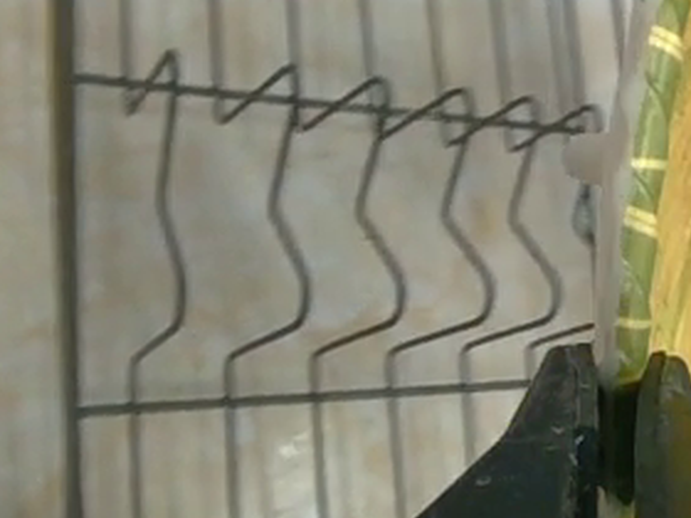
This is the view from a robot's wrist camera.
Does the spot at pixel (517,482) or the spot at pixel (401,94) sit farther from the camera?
The spot at pixel (401,94) is more distant.
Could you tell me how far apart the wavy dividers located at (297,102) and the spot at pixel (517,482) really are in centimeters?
I'd say 34.9cm.
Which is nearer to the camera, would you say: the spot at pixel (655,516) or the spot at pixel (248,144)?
I'd say the spot at pixel (655,516).
